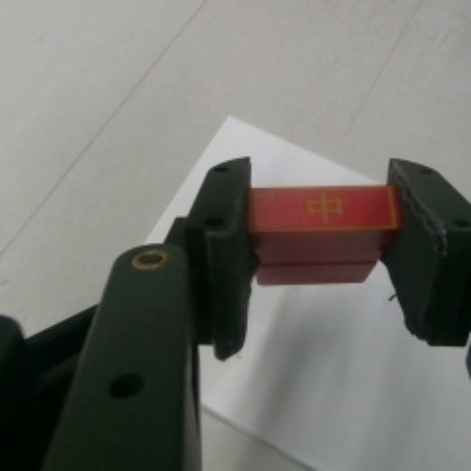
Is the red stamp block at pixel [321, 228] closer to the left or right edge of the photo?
right
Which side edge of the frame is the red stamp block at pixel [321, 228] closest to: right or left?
right
